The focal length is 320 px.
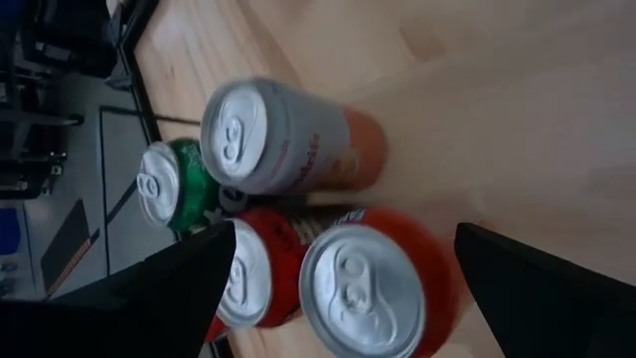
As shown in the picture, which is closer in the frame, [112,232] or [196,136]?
[196,136]

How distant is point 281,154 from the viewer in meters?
0.169

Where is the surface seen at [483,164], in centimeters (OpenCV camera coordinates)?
(11.0, -1.2, 21.5)

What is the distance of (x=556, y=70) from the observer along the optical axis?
192 mm

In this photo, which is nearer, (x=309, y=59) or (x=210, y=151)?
(x=210, y=151)

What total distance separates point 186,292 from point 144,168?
0.549ft

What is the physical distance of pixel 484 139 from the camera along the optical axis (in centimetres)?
21.5

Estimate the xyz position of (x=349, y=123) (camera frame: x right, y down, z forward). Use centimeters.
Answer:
(2.0, -3.9, 21.6)

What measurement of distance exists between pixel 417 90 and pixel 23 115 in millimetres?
4334

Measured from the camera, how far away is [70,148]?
349.6 centimetres

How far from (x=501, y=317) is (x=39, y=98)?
476.8 centimetres

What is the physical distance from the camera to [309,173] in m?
0.188

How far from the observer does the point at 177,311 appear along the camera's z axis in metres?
0.071

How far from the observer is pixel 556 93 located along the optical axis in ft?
0.629

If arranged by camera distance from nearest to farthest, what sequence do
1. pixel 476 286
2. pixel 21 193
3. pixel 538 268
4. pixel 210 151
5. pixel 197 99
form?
pixel 538 268 → pixel 476 286 → pixel 210 151 → pixel 197 99 → pixel 21 193

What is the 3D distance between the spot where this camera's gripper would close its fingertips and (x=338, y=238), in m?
0.020

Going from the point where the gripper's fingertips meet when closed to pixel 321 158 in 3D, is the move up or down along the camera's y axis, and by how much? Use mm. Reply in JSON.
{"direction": "up", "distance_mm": 33}

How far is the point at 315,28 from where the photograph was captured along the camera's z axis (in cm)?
34.9

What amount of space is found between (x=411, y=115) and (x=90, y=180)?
3695 millimetres

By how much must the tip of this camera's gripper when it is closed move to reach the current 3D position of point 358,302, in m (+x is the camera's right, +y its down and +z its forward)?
(0.004, 0.027, 0.013)

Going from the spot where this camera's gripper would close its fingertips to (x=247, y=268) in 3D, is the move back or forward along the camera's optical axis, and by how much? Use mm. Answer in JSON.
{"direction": "forward", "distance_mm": 55}

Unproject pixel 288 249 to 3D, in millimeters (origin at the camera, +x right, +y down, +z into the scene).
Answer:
(-16, 34, 162)

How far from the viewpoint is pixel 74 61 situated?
2652 mm

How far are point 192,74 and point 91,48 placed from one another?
9.416 ft

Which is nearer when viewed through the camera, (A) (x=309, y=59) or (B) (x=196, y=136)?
(A) (x=309, y=59)

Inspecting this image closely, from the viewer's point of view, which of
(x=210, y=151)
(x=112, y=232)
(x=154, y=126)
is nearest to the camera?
(x=210, y=151)
